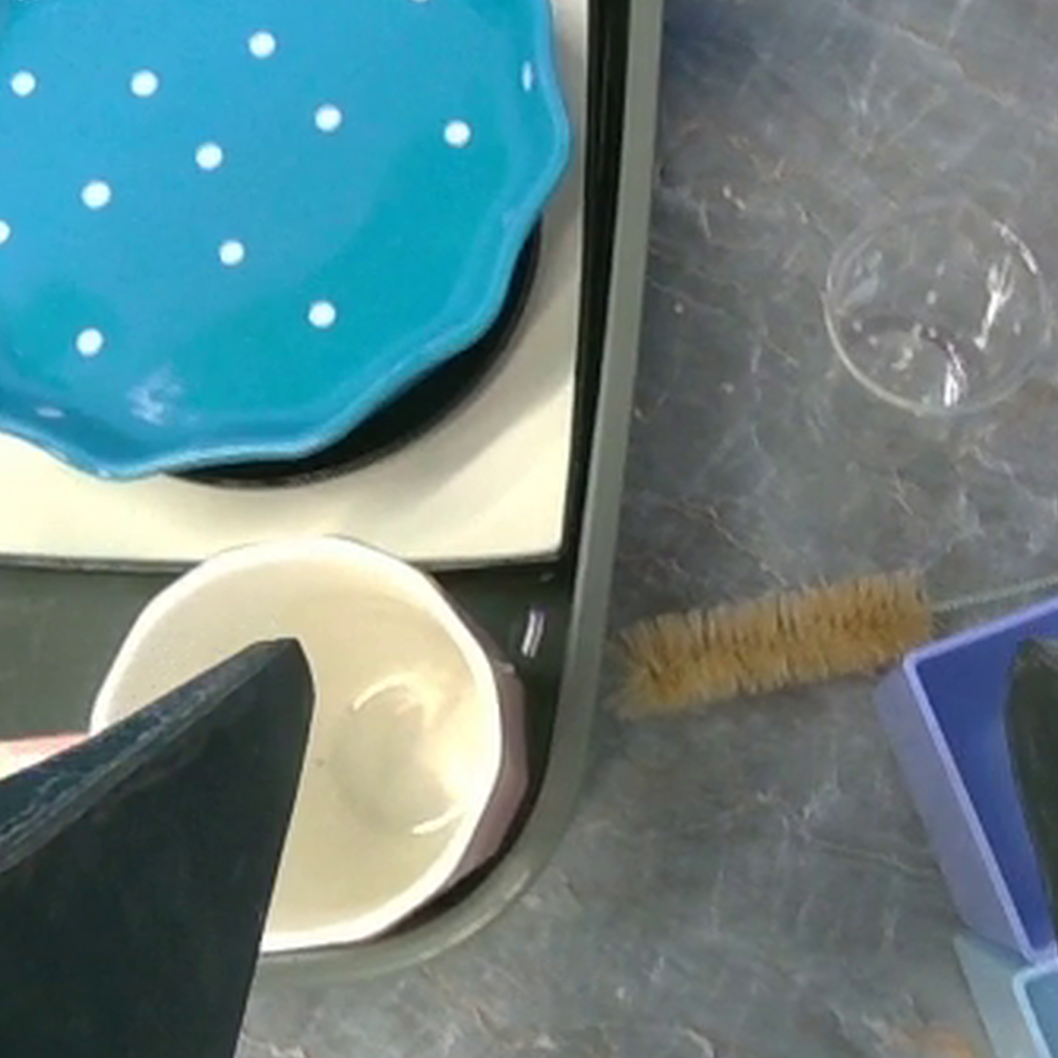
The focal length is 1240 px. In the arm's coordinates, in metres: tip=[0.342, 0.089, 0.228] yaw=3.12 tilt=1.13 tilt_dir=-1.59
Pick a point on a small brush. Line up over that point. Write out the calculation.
Small brush: at (772, 639)
Spot straight below the gripper: (663, 773)
Error right in the picture ~ 0.030 m
Error up in the picture ~ 0.035 m
Picture right, in the arm's axes = (cos(yaw), sin(yaw)) = (cos(3.12), sin(3.12)) = (-1.000, 0.022)
Picture up, in the arm's axes = (-sin(yaw), cos(yaw)) = (-0.022, -1.000)
Move = error right * picture right + error up * picture up = 0.030 * (-1.000, 0.022) + 0.035 * (-0.022, -1.000) = (-0.031, -0.034) m
Target = tip + move = (0.342, 0.089) + (-0.031, -0.034) = (0.311, 0.055) m
Distance to move = sqrt((-0.031)**2 + (-0.034)**2) = 0.046 m
Lined up before the move (within 0.02 m)? 0.046 >= 0.02, so no
